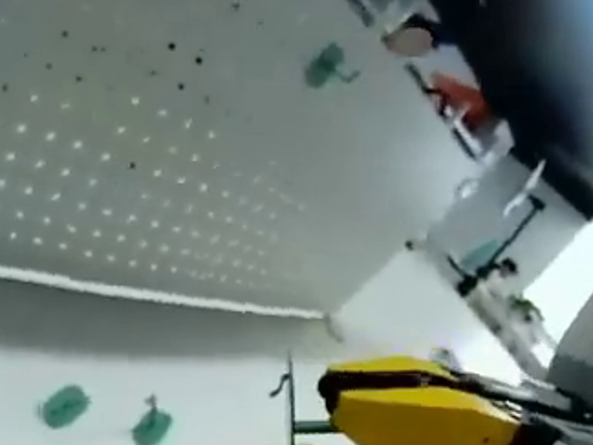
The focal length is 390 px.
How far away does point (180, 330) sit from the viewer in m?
0.417

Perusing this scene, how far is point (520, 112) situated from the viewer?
3.888 meters

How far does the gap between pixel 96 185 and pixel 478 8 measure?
3.559 meters

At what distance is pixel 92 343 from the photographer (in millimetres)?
318

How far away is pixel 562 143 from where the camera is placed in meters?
3.679

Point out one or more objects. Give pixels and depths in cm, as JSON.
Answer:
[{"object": "pegboard", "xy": [110, 110], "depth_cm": 26.9}]

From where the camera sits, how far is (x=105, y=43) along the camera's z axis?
0.763ft

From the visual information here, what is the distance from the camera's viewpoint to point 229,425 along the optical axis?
34.9 centimetres

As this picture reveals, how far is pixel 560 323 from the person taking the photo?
3.985 meters

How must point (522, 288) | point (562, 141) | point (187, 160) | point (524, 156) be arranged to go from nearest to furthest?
point (187, 160), point (562, 141), point (522, 288), point (524, 156)

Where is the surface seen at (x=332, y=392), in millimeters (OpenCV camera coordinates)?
(9, 43, 91)

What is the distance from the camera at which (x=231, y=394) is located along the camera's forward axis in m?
0.388

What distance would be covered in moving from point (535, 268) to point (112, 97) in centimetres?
534.6

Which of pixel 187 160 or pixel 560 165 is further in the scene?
pixel 560 165

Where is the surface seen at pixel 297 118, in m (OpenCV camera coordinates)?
(0.001, -0.101, 0.368)

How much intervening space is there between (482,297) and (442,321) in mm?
2306

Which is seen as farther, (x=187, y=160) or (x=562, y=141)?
(x=562, y=141)

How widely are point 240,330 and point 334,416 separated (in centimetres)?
42.7
